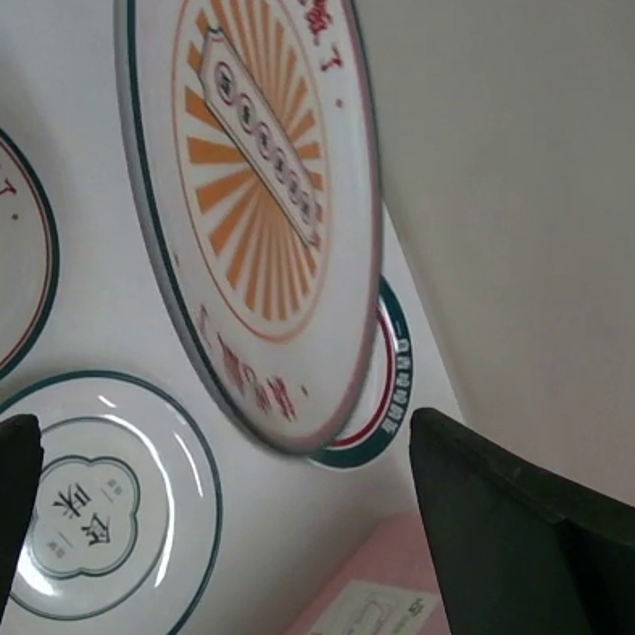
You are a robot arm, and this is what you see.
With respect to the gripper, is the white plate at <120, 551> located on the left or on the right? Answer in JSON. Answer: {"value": "left"}
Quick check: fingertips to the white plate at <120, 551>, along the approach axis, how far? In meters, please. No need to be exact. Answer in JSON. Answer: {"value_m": 0.07}
